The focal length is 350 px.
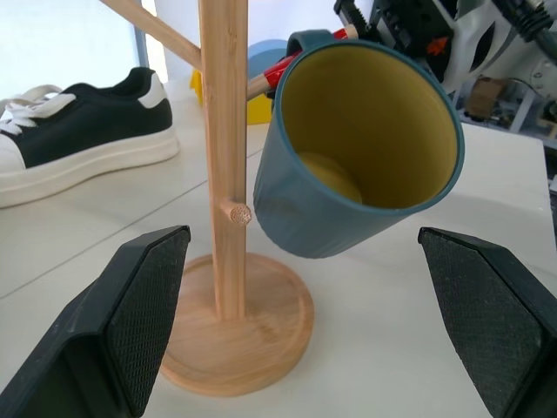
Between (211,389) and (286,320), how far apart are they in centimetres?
6.9

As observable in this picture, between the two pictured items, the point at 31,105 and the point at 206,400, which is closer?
the point at 206,400

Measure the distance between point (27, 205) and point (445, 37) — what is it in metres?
0.40

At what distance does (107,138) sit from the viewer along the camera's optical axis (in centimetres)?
40.0

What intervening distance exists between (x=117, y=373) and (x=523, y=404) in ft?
0.24

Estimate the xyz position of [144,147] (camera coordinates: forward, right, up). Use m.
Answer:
(0.433, -0.169, 0.078)

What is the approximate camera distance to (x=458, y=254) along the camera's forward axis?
83mm

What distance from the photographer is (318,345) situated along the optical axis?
0.25 meters

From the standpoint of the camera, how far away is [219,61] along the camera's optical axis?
0.15 metres

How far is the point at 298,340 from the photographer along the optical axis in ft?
0.78

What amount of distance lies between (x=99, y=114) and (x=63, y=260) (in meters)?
0.18

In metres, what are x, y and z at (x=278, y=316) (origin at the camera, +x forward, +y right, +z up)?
(0.253, 0.000, -0.079)

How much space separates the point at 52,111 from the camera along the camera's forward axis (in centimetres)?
35.5

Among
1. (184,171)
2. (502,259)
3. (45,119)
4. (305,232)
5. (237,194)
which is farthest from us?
(184,171)

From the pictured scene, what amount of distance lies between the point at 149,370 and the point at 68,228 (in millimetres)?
314

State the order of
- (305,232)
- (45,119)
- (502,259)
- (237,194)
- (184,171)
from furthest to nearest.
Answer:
(184,171) → (45,119) → (237,194) → (305,232) → (502,259)

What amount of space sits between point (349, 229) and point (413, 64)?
0.07 metres

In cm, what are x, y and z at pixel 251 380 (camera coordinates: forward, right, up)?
(21.3, -1.7, -10.7)

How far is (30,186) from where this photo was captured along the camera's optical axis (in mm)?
353

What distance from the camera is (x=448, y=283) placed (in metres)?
0.09

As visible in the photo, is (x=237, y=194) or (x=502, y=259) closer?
(x=502, y=259)

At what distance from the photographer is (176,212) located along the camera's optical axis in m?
0.37

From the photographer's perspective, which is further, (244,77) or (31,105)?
(31,105)
